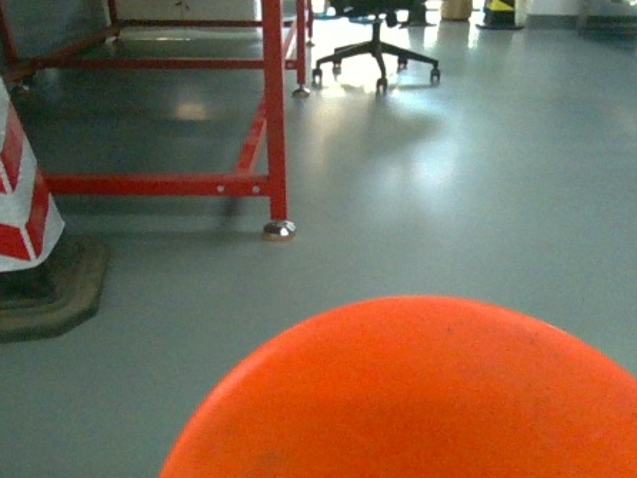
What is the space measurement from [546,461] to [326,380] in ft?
0.111

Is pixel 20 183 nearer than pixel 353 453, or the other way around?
pixel 353 453

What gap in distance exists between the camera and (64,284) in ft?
3.790

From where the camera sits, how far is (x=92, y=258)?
1252 millimetres

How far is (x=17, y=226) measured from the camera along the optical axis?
1.045 metres

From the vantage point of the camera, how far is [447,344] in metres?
0.094

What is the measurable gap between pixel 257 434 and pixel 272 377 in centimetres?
1.0

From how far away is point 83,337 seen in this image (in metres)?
1.054

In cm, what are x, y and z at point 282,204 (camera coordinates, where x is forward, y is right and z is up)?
(137.5, -8.7, 8.1)

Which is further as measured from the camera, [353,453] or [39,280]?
[39,280]

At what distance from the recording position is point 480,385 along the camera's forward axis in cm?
8.7

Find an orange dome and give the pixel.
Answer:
(454, 463)

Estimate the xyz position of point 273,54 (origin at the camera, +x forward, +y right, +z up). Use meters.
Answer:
(1.246, -0.096, 0.391)

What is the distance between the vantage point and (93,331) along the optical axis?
1072mm

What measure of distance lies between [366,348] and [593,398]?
3.6 cm

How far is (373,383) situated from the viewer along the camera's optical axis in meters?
0.088
